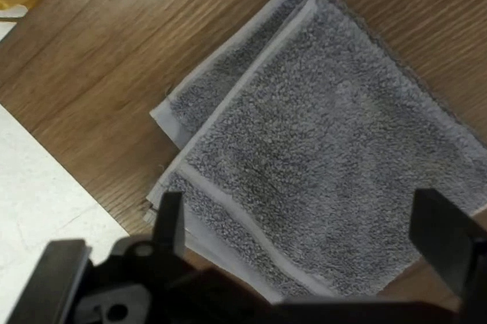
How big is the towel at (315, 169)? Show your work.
Physical span ≈ 14.9 cm
Endpoints: (231, 88), (411, 262)
Span in pixels = √((411 − 231)² + (262 − 88)²) = 250 px
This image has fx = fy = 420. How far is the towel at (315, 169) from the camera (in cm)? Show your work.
Depth = focal length × physical span / span in pixels = 420 × 14.9 / 250 = 25.0 cm
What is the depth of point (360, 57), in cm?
22.0
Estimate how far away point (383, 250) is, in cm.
25.5
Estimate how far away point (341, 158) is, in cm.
24.4
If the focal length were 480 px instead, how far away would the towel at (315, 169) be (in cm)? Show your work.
Depth = focal length × physical span / span in pixels = 480 × 14.9 / 250 = 28.6 cm
